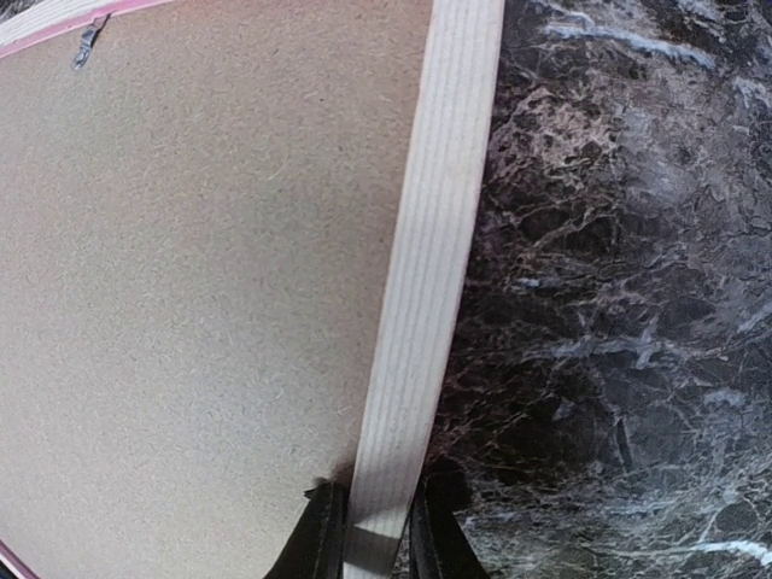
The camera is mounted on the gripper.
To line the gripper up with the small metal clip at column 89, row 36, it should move 10.4 centimetres left and 12.5 centimetres up.
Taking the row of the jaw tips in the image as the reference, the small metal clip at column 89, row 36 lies above it.
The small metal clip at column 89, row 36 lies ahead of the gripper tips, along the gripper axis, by 7.1 centimetres.
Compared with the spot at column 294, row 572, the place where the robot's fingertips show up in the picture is higher.
